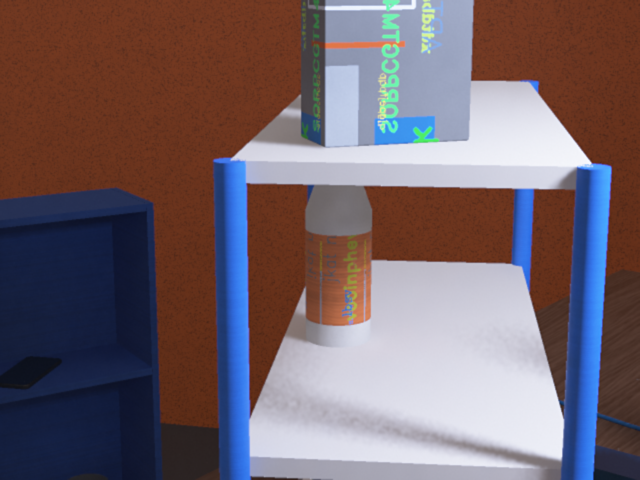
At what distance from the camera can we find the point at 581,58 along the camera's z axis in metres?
3.026

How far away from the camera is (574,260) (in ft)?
1.829

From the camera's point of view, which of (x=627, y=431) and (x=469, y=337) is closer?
(x=469, y=337)

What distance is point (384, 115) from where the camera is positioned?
0.611 meters

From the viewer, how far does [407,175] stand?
1.835 feet

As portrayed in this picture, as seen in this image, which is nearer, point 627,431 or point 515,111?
point 515,111

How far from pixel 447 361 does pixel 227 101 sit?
2590 millimetres

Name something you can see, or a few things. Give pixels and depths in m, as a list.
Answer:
- bottle [338,266]: 0.759 m

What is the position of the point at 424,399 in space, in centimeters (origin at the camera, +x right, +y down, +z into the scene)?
(6.1, 9.3, 68.0)

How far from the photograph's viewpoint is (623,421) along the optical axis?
107.0 centimetres

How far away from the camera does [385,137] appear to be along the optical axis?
2.015ft

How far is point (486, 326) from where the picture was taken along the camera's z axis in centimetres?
81.7

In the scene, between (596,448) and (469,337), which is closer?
(469,337)

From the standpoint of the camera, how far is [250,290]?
3382mm

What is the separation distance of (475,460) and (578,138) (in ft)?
8.456

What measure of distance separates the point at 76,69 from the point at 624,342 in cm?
237.3

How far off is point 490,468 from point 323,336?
0.208 meters

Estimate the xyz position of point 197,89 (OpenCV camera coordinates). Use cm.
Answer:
(-34.5, -42.3, 328.2)
